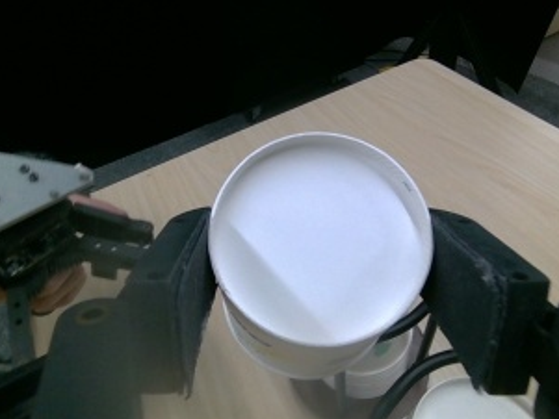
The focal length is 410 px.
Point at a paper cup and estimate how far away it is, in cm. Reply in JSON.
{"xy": [322, 227], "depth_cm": 9.1}
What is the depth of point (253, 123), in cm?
155.4
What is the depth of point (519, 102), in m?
1.546
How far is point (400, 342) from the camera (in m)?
0.247
